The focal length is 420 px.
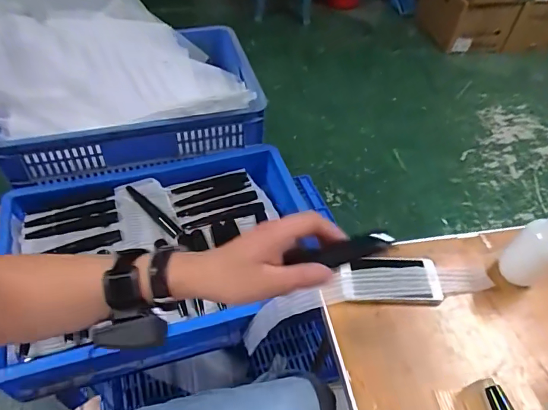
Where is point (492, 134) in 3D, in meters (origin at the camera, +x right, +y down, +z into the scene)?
(1.028, -0.334, 2.004)

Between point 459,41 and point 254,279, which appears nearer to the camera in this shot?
point 254,279

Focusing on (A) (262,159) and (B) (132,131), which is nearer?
(B) (132,131)

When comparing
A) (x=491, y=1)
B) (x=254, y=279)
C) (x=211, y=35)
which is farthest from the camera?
(x=491, y=1)

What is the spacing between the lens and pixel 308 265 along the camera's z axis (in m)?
0.408

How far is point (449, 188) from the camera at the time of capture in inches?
71.69

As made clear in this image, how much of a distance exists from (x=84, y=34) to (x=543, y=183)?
6.110 ft

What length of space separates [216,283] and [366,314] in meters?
0.309

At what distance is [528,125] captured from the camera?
2.088m

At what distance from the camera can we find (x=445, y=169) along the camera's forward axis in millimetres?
1893

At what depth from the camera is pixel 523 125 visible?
208.5cm

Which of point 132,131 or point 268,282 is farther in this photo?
point 132,131

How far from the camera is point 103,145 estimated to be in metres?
0.878

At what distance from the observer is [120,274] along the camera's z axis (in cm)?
41.3

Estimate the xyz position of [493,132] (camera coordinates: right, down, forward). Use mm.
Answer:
(1036, -344, 2013)

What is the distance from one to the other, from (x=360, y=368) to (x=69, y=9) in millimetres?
1053

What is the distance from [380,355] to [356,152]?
1384 mm

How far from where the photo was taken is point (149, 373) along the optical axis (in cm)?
116.1

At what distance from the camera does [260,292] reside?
0.412 metres

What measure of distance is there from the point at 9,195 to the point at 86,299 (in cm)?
57.2

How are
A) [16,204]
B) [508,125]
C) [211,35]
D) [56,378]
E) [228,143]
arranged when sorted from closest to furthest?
[56,378] < [16,204] < [228,143] < [211,35] < [508,125]

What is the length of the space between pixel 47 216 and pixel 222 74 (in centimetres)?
57.1

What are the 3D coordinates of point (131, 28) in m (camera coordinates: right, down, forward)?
(-0.336, -0.417, 0.993)
